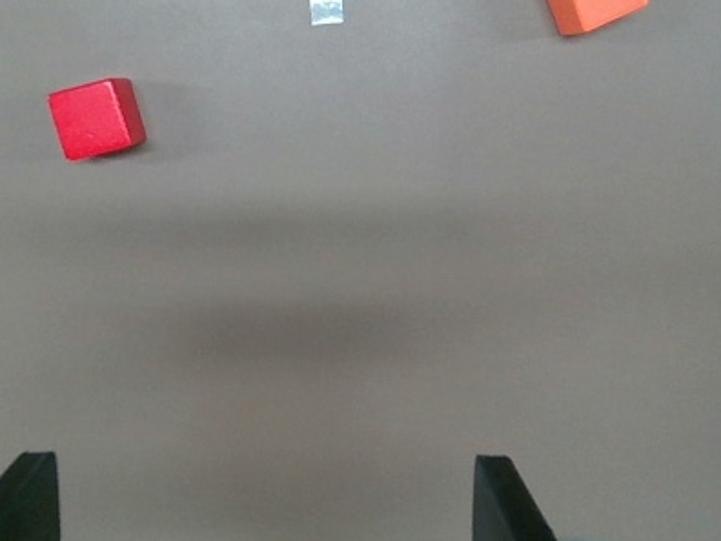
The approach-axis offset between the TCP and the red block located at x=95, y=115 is 34.0 centimetres.
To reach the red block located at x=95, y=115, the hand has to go left.
